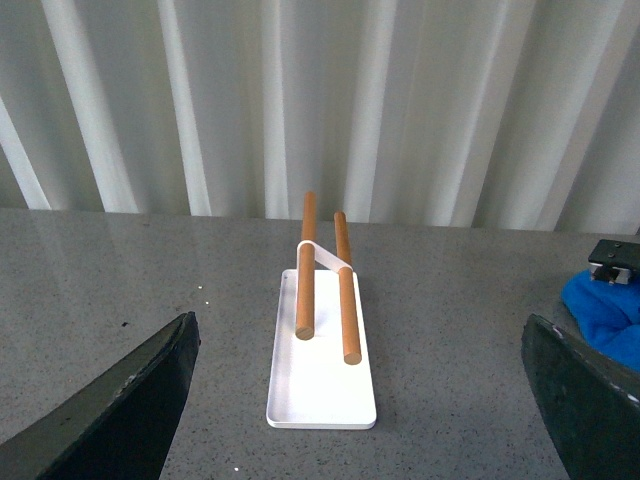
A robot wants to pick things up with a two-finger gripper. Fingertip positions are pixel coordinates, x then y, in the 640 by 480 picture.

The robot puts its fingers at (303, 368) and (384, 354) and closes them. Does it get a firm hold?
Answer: No

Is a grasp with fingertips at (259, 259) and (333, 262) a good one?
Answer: No

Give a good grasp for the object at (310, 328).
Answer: [[287, 285], [359, 270]]

